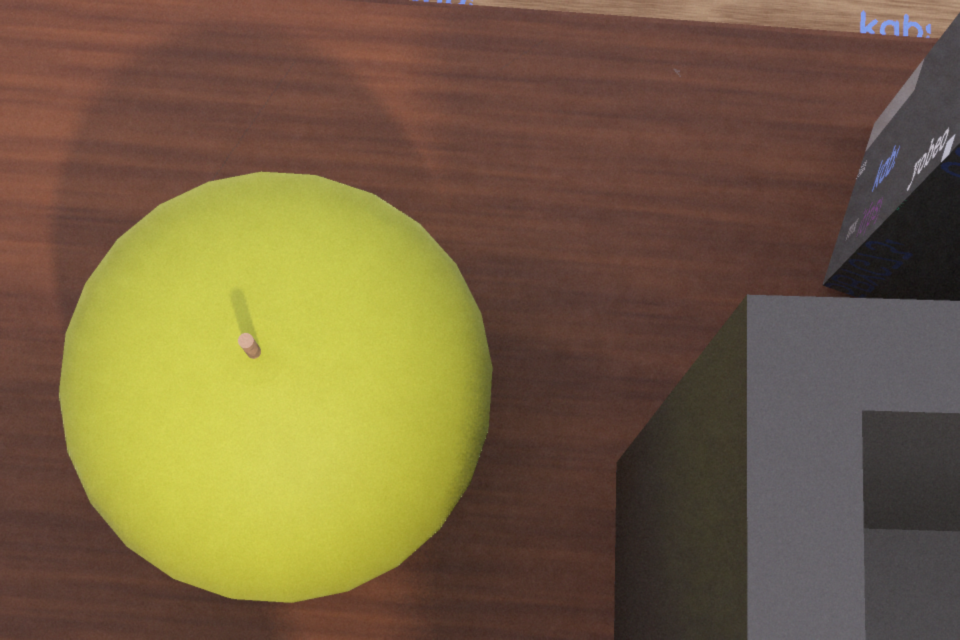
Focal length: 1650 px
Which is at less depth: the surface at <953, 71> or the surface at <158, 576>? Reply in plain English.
Measured from the camera, the closer of the surface at <953, 71> and the surface at <158, 576> is the surface at <953, 71>.
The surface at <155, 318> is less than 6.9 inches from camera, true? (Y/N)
N
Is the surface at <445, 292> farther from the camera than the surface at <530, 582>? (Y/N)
N
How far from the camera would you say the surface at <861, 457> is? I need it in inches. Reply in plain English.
The surface at <861, 457> is at a depth of 7.1 inches.
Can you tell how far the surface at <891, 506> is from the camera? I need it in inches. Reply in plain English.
From the lens, the surface at <891, 506> is about 11.6 inches away.
